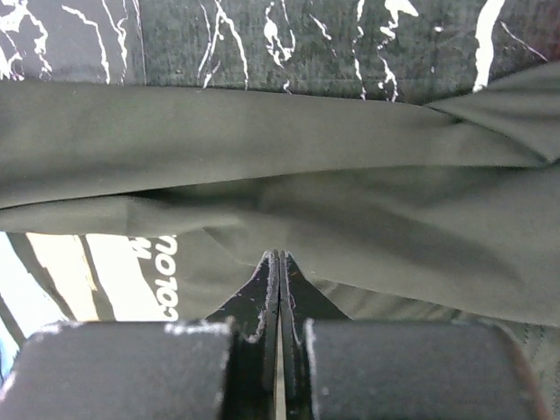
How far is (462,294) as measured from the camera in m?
0.14

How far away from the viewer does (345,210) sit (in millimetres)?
169

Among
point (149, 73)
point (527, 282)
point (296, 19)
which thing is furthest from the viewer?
point (149, 73)

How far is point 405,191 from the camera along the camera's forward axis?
0.16 metres

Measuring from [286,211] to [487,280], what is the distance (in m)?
0.09

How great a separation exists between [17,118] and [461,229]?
0.785 ft

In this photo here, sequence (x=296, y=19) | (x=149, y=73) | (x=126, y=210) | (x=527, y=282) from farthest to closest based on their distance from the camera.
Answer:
1. (x=126, y=210)
2. (x=149, y=73)
3. (x=296, y=19)
4. (x=527, y=282)

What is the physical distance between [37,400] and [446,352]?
0.04 m

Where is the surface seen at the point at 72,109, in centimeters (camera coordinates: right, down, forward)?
(-11.5, -5.6, 19.6)

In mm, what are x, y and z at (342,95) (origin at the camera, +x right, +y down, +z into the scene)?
(29, -53, 165)

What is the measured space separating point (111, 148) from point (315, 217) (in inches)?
4.72

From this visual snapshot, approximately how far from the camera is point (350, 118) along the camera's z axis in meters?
0.16

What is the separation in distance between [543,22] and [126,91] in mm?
194

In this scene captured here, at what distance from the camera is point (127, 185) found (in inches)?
7.85

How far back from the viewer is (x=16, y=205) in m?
0.22

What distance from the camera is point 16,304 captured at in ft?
0.82

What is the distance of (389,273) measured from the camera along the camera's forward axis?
0.506 feet

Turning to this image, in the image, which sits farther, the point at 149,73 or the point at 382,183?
the point at 149,73

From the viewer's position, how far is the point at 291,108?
0.558 ft

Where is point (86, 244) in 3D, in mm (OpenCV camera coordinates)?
(-121, 22, 221)

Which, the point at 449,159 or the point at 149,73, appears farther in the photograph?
the point at 149,73

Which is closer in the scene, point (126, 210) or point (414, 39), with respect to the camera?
point (414, 39)

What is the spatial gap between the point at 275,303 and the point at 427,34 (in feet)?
0.43
